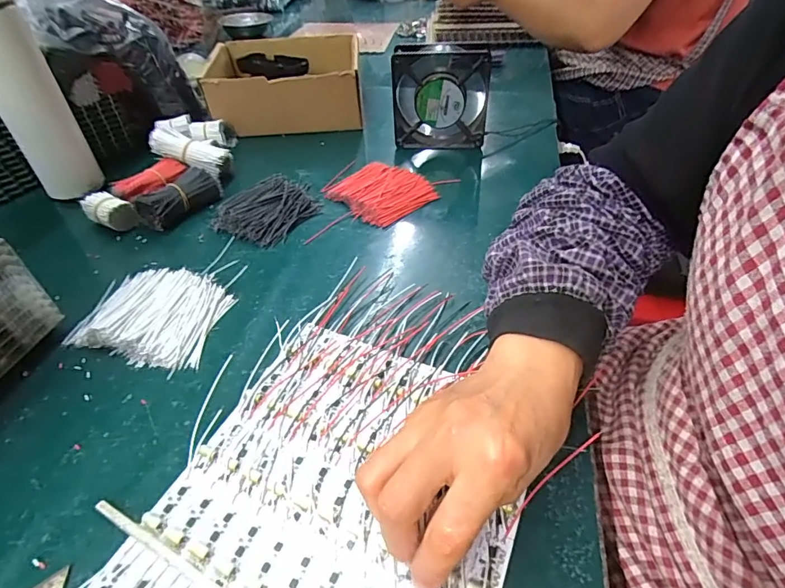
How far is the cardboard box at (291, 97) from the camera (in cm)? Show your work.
Opposite edges: (201, 90), (359, 80)
Actual size ≈ 24.4 cm
Apparent size = sqrt((359 - 201)^2 + (90 - 80)^2) = 158 px
Focal length ≈ 440 px
Distance from the camera = focal length * actual size / apparent size = 440 * 24.4 / 158 = 67.9 cm
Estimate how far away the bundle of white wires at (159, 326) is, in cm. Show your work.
Opposite edges: (63, 344), (236, 299)
Actual size ≈ 15.5 cm
Apparent size = sqrt((236 - 63)^2 + (344 - 299)^2) = 179 px
Distance from the camera = focal length * actual size / apparent size = 440 * 15.5 / 179 = 38.1 cm
